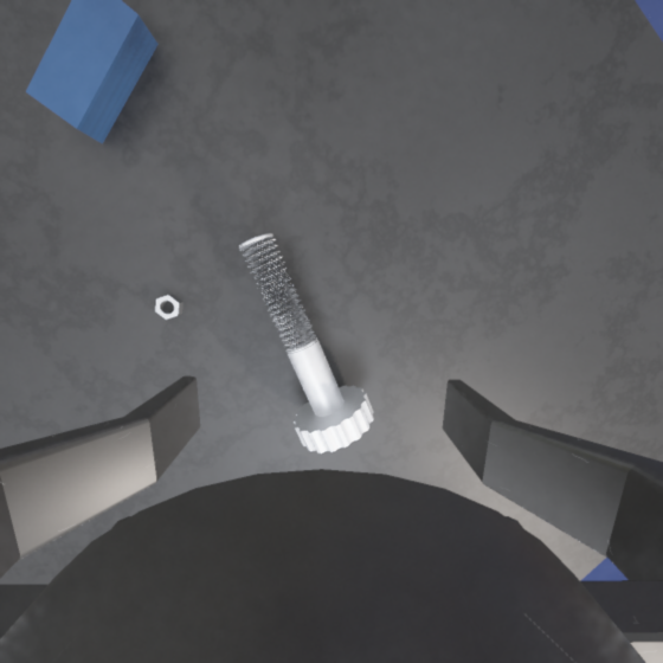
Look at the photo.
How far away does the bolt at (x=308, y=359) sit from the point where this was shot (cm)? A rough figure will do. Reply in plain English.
The z-distance from the camera to the bolt at (x=308, y=359) is 16 centimetres.
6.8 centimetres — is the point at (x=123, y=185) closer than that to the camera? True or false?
False.
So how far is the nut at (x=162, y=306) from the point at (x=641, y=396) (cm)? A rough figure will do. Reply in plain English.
The distance separating the nut at (x=162, y=306) and the point at (x=641, y=396) is roughly 35 centimetres.
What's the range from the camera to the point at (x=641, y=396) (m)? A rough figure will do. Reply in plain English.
The point at (x=641, y=396) is at a depth of 0.22 metres.
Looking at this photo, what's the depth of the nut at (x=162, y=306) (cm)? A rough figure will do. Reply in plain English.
The estimated depth of the nut at (x=162, y=306) from the camera is 18 centimetres.
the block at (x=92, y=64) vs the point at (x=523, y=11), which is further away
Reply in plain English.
Of the two, the block at (x=92, y=64) and the point at (x=523, y=11), the farther is the point at (x=523, y=11).
